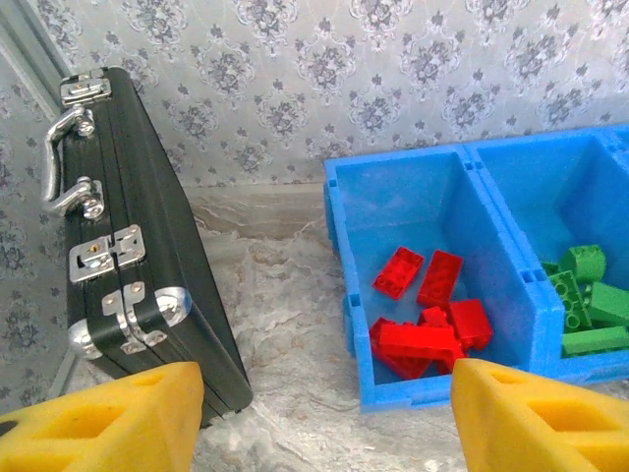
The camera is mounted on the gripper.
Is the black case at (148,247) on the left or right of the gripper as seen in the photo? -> left
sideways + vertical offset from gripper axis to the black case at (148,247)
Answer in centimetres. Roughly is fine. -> left: 10 / down: 3
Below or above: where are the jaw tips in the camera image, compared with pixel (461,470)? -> above
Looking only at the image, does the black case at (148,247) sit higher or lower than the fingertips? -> higher
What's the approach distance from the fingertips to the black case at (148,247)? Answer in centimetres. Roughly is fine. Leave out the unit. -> 13
